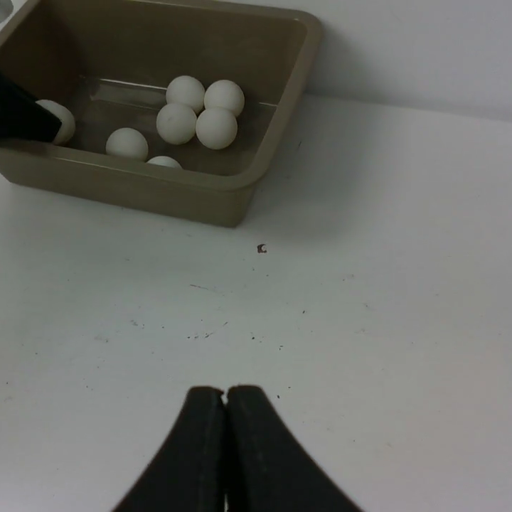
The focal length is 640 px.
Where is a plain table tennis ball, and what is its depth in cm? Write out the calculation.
Pixel: (185, 93)
Endpoints: (168, 86), (203, 98)
Apparent size = sqrt((203 - 168)**2 + (98 - 86)**2) = 37 px
Physical size ~ 3.7 cm
Distance from the camera = focal length * physical size / apparent size = 640 * 3.7 / 37 = 64.0 cm
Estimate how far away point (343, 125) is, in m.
0.639
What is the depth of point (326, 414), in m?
0.467
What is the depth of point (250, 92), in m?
0.669
